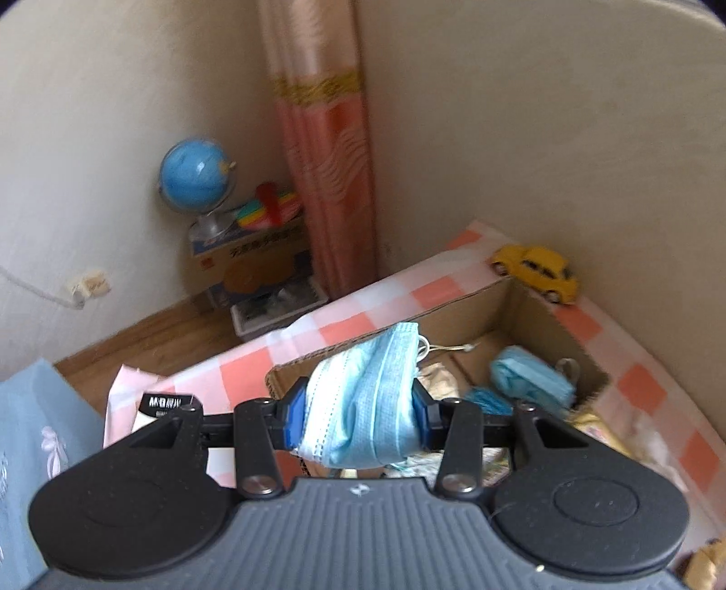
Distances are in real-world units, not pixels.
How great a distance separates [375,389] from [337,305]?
253mm

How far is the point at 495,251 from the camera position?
42.5 cm

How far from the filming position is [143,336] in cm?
109.7

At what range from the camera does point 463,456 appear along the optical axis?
6.8cm

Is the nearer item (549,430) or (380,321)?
(549,430)

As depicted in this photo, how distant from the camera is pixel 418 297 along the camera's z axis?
37.5 cm

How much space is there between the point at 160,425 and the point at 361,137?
2.393ft

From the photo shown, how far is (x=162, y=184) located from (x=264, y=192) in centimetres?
34.0

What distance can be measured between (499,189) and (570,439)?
43.9 cm

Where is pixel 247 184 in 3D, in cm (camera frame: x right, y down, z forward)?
(-36.5, -39.2, 100.9)

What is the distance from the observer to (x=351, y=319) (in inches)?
14.20

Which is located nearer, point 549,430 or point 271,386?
point 549,430

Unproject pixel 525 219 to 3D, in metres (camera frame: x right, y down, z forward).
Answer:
(0.225, -0.116, 0.410)

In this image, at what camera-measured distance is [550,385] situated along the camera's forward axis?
0.23 metres

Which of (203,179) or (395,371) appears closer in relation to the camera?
(395,371)

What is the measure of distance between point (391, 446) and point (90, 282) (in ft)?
4.01

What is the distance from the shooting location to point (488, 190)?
17.85 inches

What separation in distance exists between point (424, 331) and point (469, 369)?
0.06 meters

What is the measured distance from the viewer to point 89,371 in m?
1.00

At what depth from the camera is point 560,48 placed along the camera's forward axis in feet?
0.77

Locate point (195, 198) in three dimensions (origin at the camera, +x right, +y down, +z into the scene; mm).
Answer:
(-424, -277, 771)

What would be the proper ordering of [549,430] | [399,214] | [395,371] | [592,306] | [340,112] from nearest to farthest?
[549,430] → [395,371] → [592,306] → [340,112] → [399,214]

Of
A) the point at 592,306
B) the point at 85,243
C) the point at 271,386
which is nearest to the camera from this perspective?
the point at 271,386
